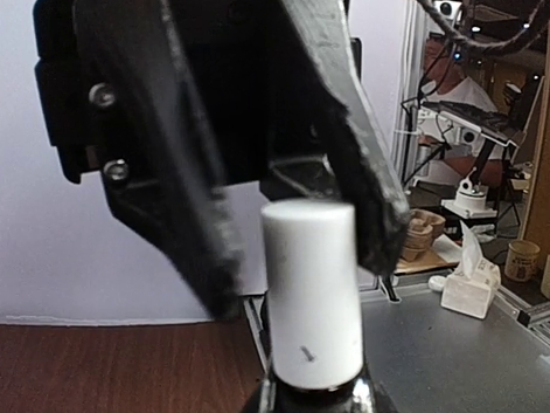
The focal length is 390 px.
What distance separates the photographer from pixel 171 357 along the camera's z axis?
1.880 feet

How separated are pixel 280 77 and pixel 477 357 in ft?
2.092

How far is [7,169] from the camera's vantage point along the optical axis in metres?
0.572

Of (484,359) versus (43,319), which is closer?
(484,359)

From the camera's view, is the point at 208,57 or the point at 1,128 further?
the point at 1,128

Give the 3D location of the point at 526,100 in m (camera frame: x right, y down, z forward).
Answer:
(2.347, -1.001, 3.076)

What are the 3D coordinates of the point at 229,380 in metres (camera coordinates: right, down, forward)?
(-0.070, 0.251, 0.532)

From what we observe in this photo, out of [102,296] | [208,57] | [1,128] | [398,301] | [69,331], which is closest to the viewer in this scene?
[208,57]

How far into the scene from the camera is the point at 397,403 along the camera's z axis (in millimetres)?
482

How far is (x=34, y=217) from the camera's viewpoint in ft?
1.984

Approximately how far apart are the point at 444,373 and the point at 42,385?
606mm

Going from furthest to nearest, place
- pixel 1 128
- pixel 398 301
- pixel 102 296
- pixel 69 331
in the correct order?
pixel 398 301 > pixel 102 296 > pixel 69 331 > pixel 1 128

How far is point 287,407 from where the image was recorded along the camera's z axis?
2.56 inches

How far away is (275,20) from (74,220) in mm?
634

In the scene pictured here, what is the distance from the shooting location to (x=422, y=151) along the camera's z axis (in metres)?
0.711

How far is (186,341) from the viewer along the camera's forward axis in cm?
61.7

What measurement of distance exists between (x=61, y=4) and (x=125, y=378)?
1.812 ft

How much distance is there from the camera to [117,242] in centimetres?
64.8

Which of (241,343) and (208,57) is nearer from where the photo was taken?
(208,57)

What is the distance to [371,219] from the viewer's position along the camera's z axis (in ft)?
0.221

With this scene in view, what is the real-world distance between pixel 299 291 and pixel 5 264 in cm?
75.3

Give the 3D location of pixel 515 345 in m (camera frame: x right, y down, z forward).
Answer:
(0.424, 0.254, 0.581)

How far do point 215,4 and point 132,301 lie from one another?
680 millimetres
